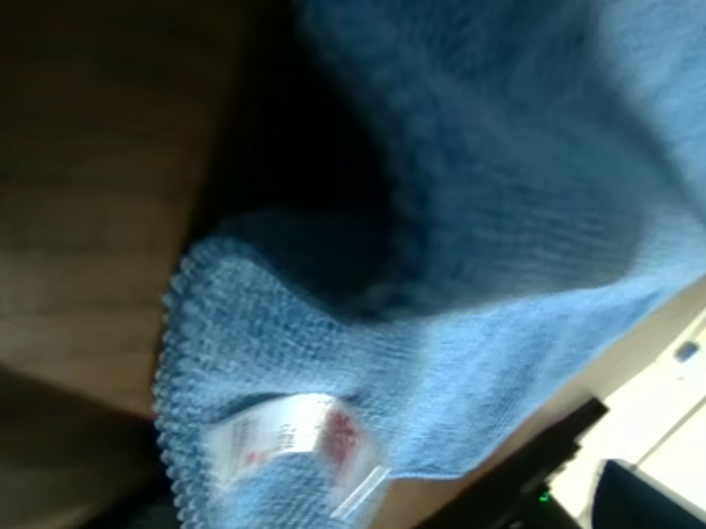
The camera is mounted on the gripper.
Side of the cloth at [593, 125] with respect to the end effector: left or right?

Right

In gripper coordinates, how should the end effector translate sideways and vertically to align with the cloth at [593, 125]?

Right 3.7 cm / up 5.8 cm

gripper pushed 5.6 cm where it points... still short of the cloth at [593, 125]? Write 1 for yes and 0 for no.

0

